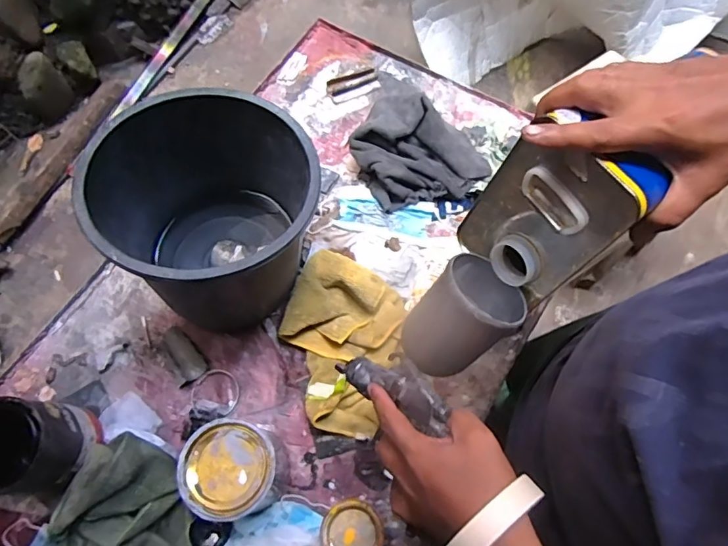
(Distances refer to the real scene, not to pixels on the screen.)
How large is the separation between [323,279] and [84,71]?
150.4 cm

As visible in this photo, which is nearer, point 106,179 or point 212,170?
point 106,179

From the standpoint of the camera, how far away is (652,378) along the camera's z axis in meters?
0.29

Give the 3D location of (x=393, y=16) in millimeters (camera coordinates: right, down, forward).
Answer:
(114, -997, 1901)

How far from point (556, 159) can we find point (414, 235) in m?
0.43

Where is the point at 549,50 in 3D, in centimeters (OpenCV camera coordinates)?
(69.7, -83.6, 183.8)

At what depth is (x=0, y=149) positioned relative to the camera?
1667 mm

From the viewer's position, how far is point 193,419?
68.0 centimetres

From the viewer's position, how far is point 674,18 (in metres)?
1.59

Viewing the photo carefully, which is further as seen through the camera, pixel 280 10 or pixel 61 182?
pixel 280 10

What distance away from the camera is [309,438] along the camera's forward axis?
2.219ft

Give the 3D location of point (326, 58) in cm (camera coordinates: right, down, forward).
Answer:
(-7.1, -40.9, 93.3)

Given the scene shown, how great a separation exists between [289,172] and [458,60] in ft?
4.26

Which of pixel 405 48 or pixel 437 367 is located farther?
pixel 405 48

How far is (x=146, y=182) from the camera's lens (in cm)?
64.7

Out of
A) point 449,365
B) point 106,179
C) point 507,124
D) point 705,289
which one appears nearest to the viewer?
point 705,289

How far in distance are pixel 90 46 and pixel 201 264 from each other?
4.550 feet

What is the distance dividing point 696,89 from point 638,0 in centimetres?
145.2

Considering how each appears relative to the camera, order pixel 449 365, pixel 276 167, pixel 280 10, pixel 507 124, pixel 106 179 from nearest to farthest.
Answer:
1. pixel 449 365
2. pixel 106 179
3. pixel 276 167
4. pixel 507 124
5. pixel 280 10

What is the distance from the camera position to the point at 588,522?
0.33 metres

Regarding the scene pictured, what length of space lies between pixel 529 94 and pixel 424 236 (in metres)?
1.24

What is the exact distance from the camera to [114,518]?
0.61 meters

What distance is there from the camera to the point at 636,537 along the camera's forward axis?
11.37 inches
